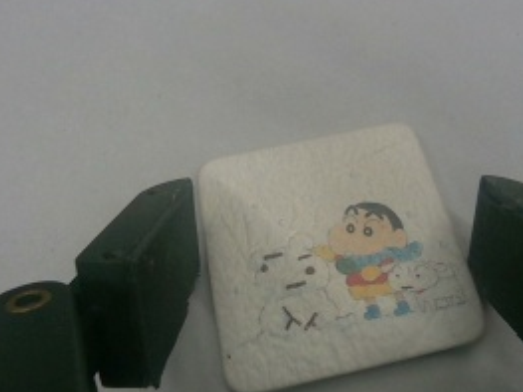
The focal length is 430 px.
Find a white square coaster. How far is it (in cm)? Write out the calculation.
Pixel: (347, 295)
Edge pixels: (211, 281), (452, 232)
Span in pixels = sqrt((452 - 211)^2 + (281 - 232)^2) = 246 px
Real span: about 5.6 cm
Distance = focal length * real span / span in pixels = 430 * 5.6 / 246 = 9.8 cm
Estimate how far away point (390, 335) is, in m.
0.09
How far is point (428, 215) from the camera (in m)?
0.10
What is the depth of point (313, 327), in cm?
9.2
